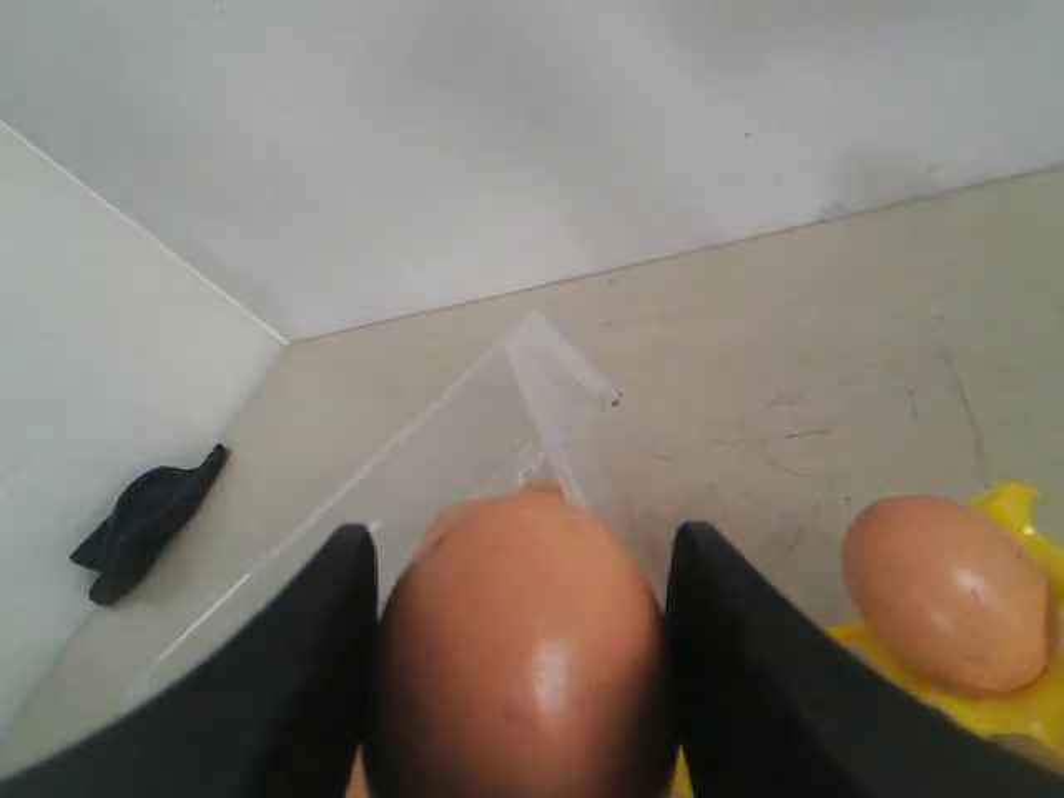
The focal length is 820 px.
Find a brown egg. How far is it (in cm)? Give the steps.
Pixel: (940, 581)
Endpoints: (892, 649), (1009, 537)
Size in the image = √((1009 - 892)² + (649 - 537)²) = 162 px
True size ≈ 4.0 cm
Depth = focal length · true size / size in the image = 820 · 4.0 / 162 = 20.2 cm
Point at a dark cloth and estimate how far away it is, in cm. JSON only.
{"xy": [163, 497], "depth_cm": 94.0}
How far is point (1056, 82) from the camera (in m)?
0.321
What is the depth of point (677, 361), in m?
0.451
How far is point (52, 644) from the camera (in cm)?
94.4
